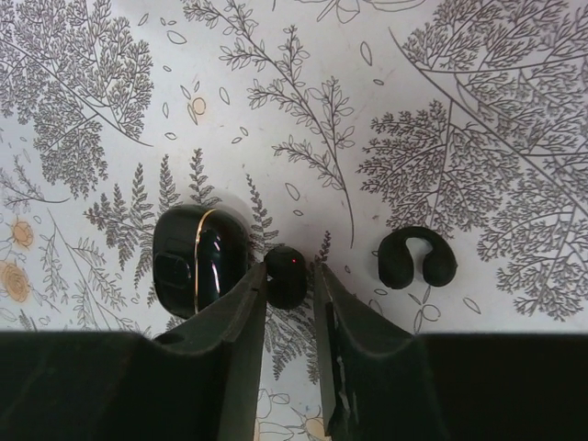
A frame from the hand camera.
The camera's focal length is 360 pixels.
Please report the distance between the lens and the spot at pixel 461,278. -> ~13.2cm.
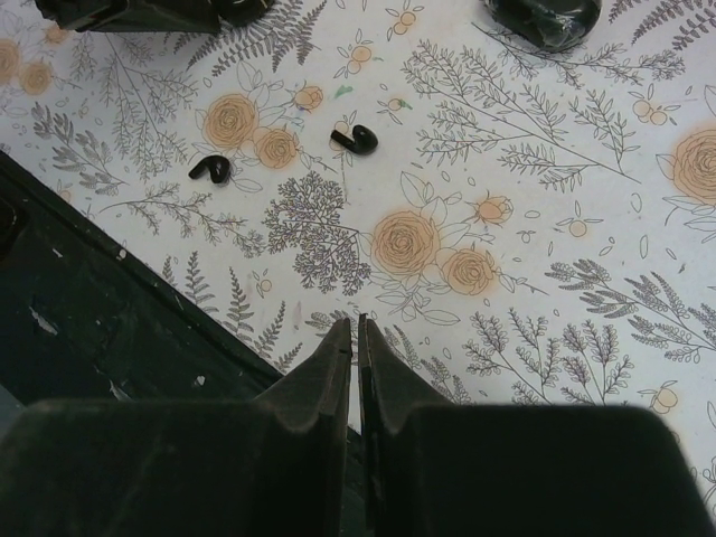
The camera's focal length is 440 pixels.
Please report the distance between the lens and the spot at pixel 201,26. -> ~28.4cm.
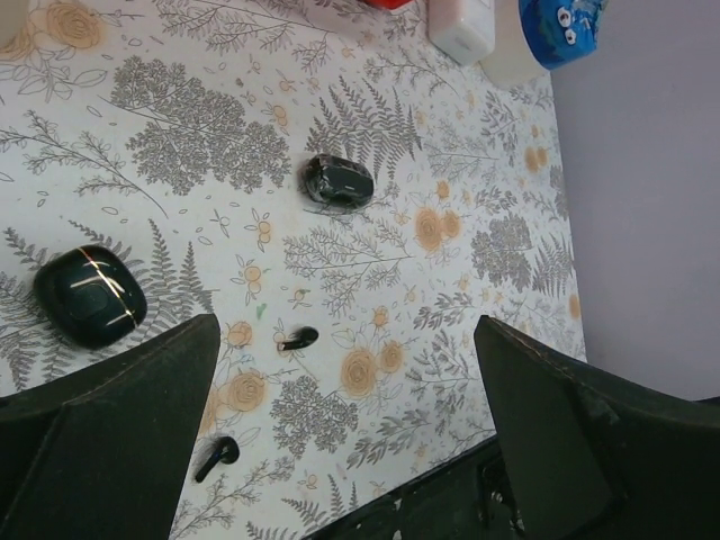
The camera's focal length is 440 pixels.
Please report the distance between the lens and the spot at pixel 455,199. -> ~49.8cm.
